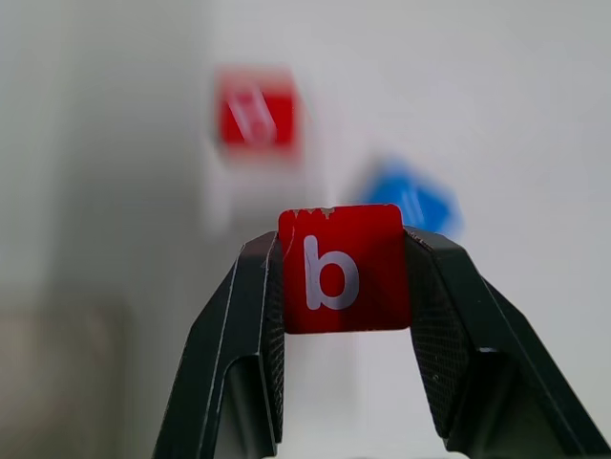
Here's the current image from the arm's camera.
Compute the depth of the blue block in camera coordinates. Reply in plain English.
7in or so.

